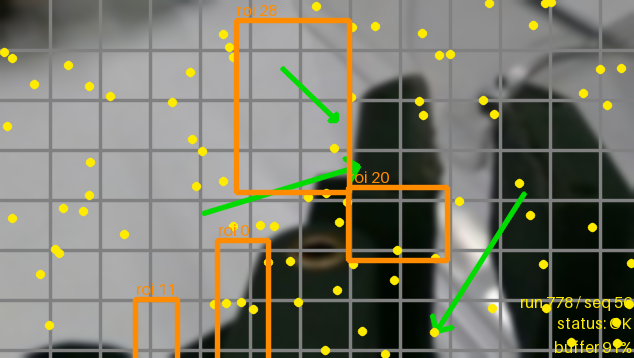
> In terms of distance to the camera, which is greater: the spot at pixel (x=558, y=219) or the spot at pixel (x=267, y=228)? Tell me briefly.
Probably the spot at pixel (x=267, y=228).
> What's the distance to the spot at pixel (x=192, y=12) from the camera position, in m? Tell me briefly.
Around 0.331 m.
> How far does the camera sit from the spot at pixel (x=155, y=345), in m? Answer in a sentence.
The spot at pixel (x=155, y=345) sits about 0.203 m away.
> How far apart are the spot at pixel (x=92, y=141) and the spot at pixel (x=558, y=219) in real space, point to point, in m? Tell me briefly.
Looks like 0.223 m.
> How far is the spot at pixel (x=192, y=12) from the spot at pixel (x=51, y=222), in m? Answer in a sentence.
That's roughly 0.127 m.
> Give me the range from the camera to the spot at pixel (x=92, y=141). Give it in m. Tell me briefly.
Close to 0.270 m.
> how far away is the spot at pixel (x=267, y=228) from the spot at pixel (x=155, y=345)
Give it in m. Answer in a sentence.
I get 0.046 m.
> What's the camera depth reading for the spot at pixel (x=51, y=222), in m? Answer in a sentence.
It's 0.244 m away.
